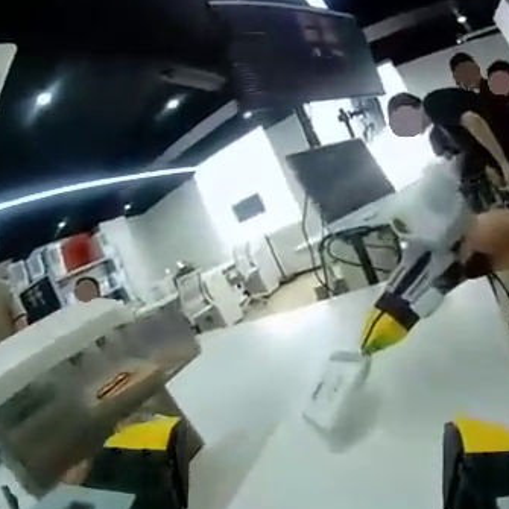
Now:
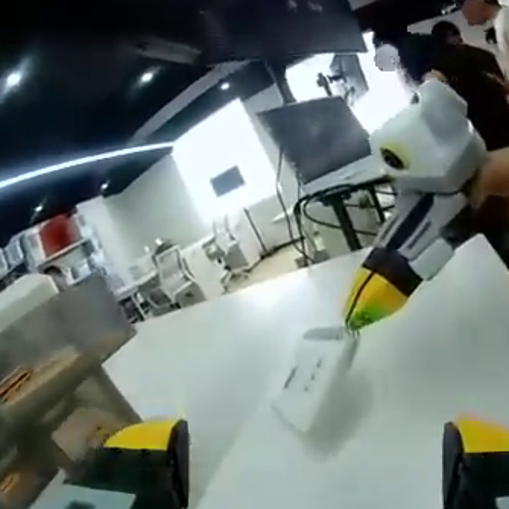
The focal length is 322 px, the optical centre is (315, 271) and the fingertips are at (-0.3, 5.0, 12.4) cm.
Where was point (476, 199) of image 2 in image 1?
[463, 256]
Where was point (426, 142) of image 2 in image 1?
[424, 212]
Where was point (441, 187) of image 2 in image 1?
[436, 248]
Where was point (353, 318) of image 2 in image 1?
[368, 345]
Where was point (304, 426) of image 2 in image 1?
[326, 433]
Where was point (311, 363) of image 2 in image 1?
[334, 380]
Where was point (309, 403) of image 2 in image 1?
[331, 414]
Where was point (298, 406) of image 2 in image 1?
[322, 416]
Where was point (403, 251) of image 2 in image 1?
[405, 296]
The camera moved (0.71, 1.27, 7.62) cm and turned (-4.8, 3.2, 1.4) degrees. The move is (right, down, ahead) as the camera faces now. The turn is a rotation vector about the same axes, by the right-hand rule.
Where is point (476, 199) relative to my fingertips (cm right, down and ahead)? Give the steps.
Same point in image 1: (463, 256)
Lens distortion: too large to triangulate
Estimated depth ≈ 22.4 cm
Right of the camera ≈ 12.5 cm
Down from the camera ≈ -5.6 cm
From the fingertips = (right, down, depth) − fingertips = (12.5, -5.6, 22.4) − (-0.3, 5.0, 12.4) = (12.8, -10.6, 10.0) cm
Between the fingers? no
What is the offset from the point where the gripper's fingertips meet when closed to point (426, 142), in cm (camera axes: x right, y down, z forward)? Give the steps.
Same point in image 1: (424, 212)
Lens distortion: too large to triangulate
Estimated depth ≈ 21.0 cm
Right of the camera ≈ 8.0 cm
Down from the camera ≈ -9.4 cm
From the fingertips = (right, down, depth) − fingertips = (8.0, -9.4, 21.0) − (-0.3, 5.0, 12.4) = (8.3, -14.4, 8.6) cm
Between the fingers? no
